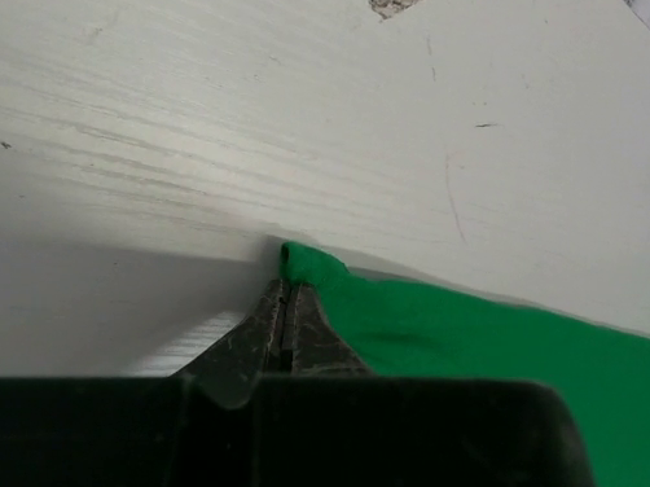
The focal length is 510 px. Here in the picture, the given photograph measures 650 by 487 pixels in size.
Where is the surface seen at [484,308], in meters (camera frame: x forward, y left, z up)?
(0.228, -0.071, -0.029)

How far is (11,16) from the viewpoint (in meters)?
0.10

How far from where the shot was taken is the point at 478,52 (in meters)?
0.19

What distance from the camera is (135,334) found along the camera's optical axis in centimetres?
13.4

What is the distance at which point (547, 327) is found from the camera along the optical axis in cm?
26.6

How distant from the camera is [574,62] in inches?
9.07

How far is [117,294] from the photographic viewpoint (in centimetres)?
12.9

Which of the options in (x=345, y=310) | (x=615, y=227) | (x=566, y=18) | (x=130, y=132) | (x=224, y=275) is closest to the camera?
(x=130, y=132)

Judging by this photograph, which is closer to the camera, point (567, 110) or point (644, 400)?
point (567, 110)

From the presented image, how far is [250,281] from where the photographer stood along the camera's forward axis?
0.501ft

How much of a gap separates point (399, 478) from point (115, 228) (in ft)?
0.36

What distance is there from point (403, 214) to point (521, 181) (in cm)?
7.3

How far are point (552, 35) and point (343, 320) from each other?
151mm

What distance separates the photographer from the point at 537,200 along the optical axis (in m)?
0.24

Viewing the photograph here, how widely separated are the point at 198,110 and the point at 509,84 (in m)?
0.13

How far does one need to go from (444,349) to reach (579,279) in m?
0.11

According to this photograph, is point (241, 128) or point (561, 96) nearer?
point (241, 128)

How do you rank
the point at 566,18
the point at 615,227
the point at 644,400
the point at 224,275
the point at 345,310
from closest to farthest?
the point at 224,275
the point at 345,310
the point at 566,18
the point at 615,227
the point at 644,400

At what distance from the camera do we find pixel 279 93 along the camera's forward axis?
0.14 metres

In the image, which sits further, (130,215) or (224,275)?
(224,275)

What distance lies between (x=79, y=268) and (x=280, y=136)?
6.5cm

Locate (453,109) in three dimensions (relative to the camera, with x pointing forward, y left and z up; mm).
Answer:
(189, -48, 50)

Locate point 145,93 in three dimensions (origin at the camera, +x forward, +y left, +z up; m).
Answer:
(0.122, 0.044, 0.036)
